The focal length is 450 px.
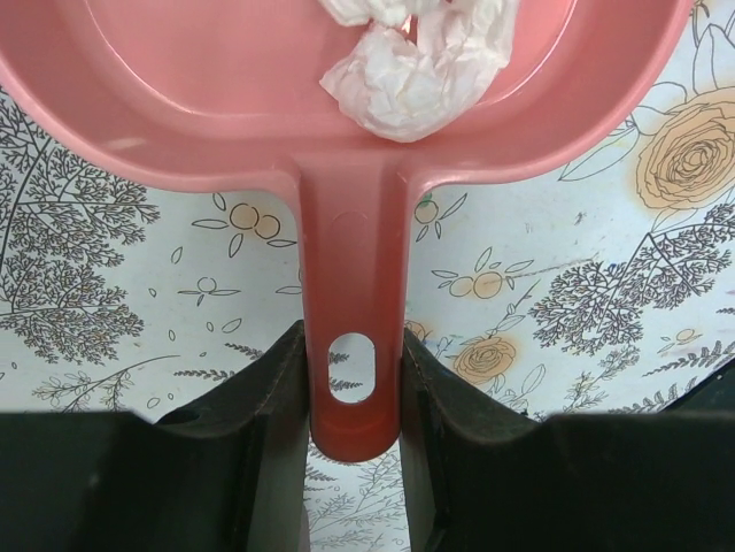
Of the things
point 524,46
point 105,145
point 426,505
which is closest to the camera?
point 426,505

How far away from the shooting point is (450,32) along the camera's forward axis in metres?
0.10

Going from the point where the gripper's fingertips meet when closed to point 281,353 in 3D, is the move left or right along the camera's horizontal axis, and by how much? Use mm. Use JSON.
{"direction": "left", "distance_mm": 18}

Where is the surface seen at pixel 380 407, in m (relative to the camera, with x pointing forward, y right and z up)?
(0.129, 0.006, -0.036)

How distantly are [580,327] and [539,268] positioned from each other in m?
0.04

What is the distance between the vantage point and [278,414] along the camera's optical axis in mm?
79

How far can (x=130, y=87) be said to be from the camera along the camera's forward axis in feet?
0.36

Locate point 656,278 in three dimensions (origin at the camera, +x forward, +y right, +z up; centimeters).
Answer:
(17.5, 11.7, 0.0)

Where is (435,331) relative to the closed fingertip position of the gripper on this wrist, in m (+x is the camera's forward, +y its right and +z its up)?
(0.033, 0.033, -0.003)

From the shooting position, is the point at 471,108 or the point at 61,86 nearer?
the point at 61,86

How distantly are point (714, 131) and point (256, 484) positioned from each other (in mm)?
164

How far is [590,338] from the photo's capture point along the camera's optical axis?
0.633ft

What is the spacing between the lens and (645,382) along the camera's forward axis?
0.22 m

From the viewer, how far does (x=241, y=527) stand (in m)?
0.06

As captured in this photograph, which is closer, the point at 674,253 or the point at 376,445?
the point at 376,445

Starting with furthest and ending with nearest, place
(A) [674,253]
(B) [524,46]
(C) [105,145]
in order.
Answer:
(A) [674,253] > (B) [524,46] > (C) [105,145]

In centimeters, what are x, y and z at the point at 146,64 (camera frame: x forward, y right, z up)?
(10.9, -5.2, 5.2)

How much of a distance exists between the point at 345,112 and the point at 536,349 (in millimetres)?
135

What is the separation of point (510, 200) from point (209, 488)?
12.7 centimetres

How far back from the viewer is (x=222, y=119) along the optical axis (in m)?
0.12

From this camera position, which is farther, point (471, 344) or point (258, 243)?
point (471, 344)

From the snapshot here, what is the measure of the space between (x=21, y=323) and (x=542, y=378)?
21.5cm

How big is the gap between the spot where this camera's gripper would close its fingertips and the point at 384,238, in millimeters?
51

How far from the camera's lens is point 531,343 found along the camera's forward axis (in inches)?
7.54

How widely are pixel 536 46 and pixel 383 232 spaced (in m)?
0.06

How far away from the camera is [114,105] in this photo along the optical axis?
10.3cm

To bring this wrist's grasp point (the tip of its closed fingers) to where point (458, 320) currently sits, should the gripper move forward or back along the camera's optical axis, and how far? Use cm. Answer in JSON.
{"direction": "forward", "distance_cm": 3.0}
